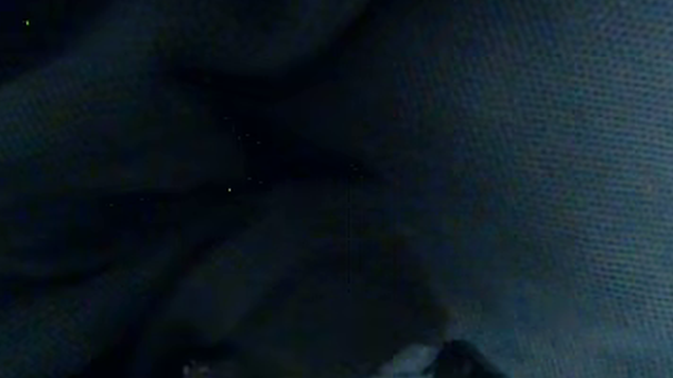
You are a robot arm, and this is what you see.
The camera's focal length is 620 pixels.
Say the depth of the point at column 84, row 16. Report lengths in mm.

86

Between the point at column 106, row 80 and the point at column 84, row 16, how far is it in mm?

10

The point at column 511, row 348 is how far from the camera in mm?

101

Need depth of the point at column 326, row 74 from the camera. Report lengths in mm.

89

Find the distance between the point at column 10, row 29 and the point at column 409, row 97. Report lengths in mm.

59

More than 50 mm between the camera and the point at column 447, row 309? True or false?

true

